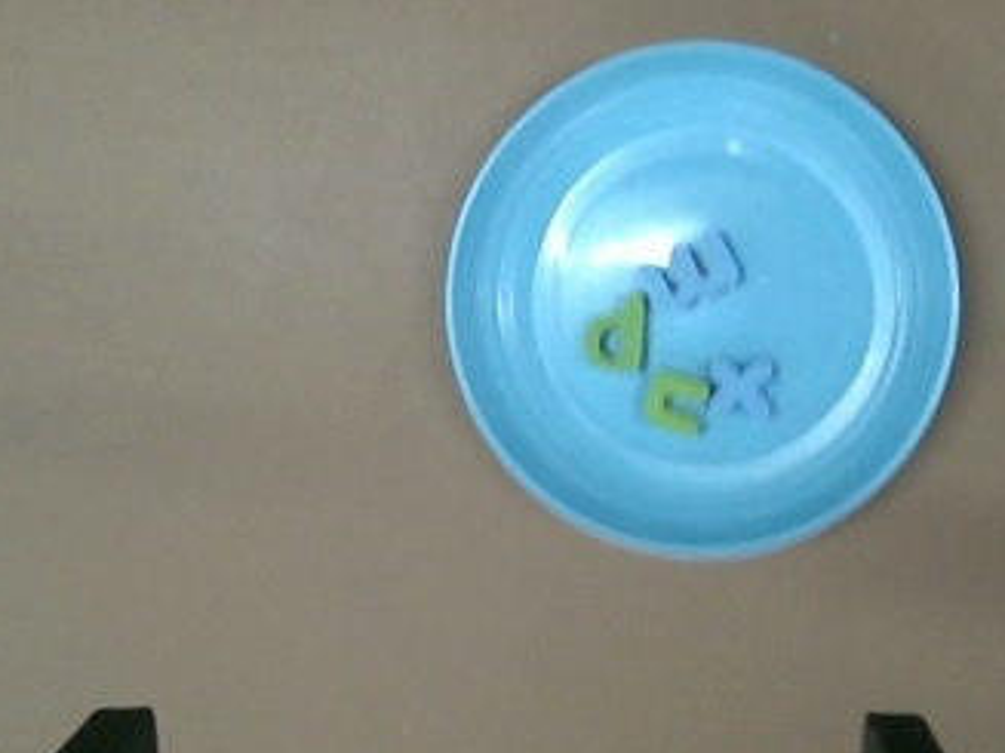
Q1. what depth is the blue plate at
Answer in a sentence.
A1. As far as I can tell, the blue plate is 47.8 cm from the camera.

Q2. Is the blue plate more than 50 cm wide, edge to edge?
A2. nope

